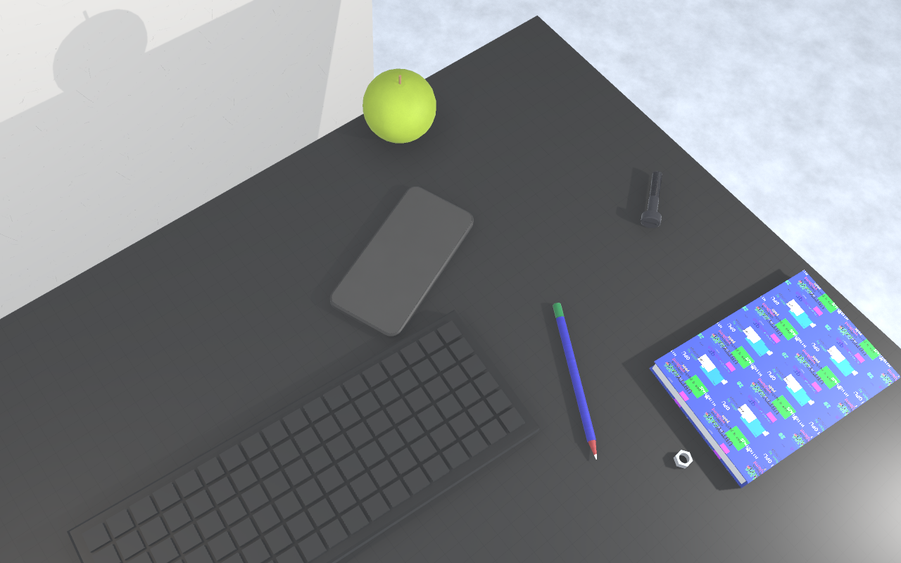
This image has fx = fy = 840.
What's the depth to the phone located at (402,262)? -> About 77.5 cm
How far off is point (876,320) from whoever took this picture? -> About 148.1 cm
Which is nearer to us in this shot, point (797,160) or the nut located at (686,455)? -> The nut located at (686,455)
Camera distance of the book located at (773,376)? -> About 73.6 cm
